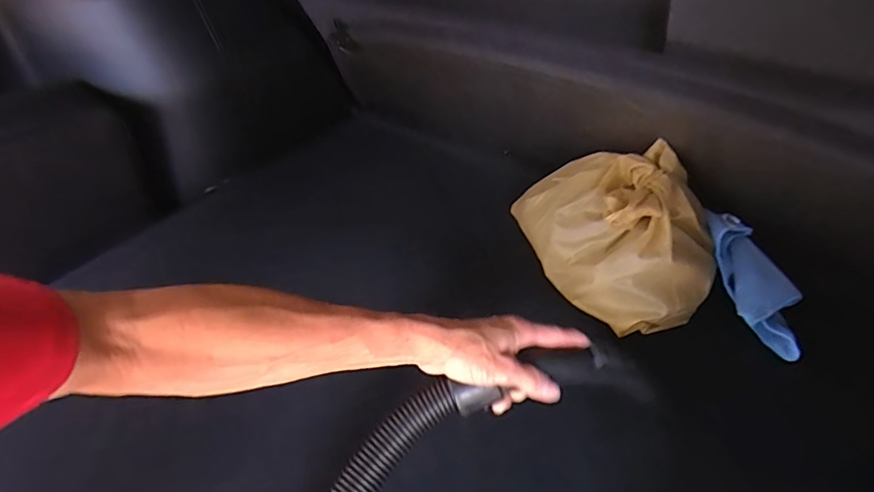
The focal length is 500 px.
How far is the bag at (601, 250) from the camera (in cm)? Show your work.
Opposite edges: (581, 157), (676, 327)
True span ≈ 25.9 cm
Apparent span = √((676 − 581)² + (327 − 157)²) = 195 px
Depth = focal length × true span ÷ apparent span = 500 × 25.9 ÷ 195 = 66.4 cm
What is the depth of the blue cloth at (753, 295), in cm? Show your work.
Opposite edges: (706, 210), (796, 360)
True span ≈ 22.0 cm
Apparent span = √((796 − 706)² + (360 − 210)²) = 175 px
Depth = focal length × true span ÷ apparent span = 500 × 22.0 ÷ 175 = 62.9 cm
